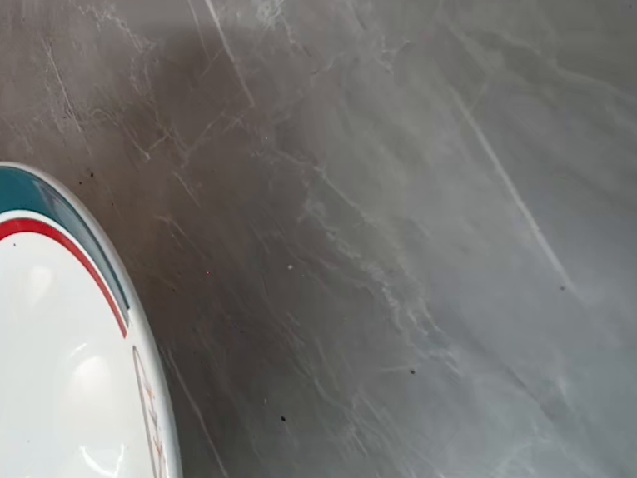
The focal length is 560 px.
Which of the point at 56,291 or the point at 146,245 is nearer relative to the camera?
the point at 56,291

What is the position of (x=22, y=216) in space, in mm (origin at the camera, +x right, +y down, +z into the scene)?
(-116, -8, 200)

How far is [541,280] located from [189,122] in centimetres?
15.3

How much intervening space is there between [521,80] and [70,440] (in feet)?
0.655

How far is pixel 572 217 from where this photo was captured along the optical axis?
0.177 metres

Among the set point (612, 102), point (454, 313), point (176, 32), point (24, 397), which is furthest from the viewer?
point (176, 32)

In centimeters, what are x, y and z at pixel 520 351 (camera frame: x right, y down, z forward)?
(5.2, 2.9, 18.3)

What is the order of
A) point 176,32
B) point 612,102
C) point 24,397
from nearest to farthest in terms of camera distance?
point 612,102, point 24,397, point 176,32

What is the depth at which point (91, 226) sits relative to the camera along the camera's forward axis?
16.3 cm

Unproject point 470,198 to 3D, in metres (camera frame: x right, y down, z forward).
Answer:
(0.042, -0.012, 0.190)

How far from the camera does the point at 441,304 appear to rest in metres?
0.195

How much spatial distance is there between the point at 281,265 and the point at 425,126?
7.1 centimetres

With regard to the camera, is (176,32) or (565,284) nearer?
(565,284)

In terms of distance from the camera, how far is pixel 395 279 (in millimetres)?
203

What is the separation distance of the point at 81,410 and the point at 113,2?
0.672 feet

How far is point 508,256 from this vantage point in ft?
0.606

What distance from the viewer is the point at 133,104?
280 millimetres

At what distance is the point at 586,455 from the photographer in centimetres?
17.5

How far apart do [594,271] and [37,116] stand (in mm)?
312

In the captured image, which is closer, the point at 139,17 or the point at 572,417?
the point at 572,417

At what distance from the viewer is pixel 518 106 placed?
0.600 feet

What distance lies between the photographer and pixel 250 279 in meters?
0.236

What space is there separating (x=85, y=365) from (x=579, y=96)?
0.183 meters
